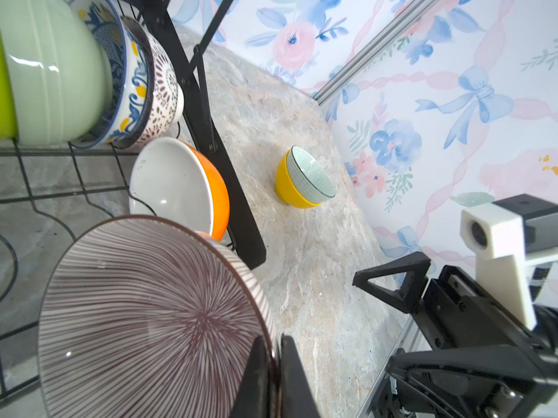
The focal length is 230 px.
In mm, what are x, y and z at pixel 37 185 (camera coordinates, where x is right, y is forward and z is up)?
(-209, 198, 19)

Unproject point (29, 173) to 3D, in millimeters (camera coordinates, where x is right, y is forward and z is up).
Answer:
(-215, 197, 29)

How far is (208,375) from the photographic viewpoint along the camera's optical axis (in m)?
0.116

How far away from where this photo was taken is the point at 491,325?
17.9cm

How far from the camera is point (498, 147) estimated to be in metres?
0.556

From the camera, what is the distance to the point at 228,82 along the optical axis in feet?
1.523

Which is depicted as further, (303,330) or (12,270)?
(303,330)

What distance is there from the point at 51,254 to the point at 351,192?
25.09 inches

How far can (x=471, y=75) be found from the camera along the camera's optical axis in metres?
0.584

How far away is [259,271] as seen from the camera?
0.334 meters

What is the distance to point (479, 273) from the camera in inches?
8.30

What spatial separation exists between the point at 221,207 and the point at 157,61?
13.1 centimetres

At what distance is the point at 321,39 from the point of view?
623mm

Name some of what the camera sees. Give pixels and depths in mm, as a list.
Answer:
- yellow bowl [286, 185]: 394 mm
- white ribbed bowl [146, 318]: 118 mm

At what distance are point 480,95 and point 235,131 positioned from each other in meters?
0.594

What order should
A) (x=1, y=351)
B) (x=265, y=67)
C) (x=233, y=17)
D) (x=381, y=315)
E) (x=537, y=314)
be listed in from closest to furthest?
(x=1, y=351) < (x=537, y=314) < (x=233, y=17) < (x=381, y=315) < (x=265, y=67)

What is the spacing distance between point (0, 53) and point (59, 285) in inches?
5.34

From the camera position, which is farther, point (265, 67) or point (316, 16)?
point (265, 67)
